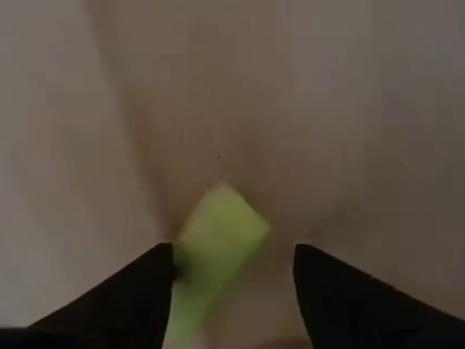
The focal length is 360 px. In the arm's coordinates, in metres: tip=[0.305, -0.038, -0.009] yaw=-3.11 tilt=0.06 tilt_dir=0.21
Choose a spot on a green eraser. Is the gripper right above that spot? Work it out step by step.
Green eraser: at (223, 233)
Where the gripper would land: (240, 259)
Offset right in the picture ≈ -0.006 m
Offset up in the picture ≈ 0.009 m
Picture right, in the arm's axes = (cos(yaw), sin(yaw)) = (cos(-3.11), sin(-3.11)) = (-1.000, -0.032)
Picture up, in the arm's axes = (-sin(yaw), cos(yaw)) = (0.032, -1.000)
Move = offset right · picture right + offset up · picture up = -0.006 · (-1.000, -0.032) + 0.009 · (0.032, -1.000) = (0.006, -0.009) m
New position = tip + move = (0.305, -0.038) + (0.006, -0.009) = (0.311, -0.047) m
Distance to move = √(0.006² + (-0.009)²) = 0.011 m
Lined up (within 0.02 m)? 0.011 < 0.02, so yes
